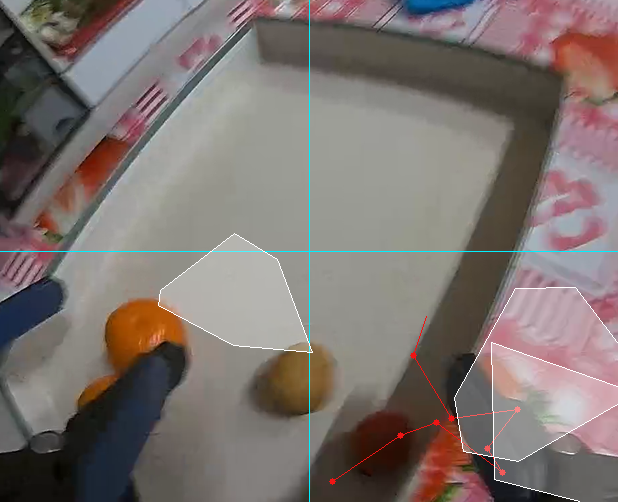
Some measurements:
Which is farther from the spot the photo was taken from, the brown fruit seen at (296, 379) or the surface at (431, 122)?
surface at (431, 122)
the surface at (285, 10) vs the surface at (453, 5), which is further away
surface at (285, 10)
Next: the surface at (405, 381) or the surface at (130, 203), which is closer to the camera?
surface at (405, 381)
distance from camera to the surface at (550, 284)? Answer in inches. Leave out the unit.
6.2
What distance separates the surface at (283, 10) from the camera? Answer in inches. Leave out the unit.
11.6
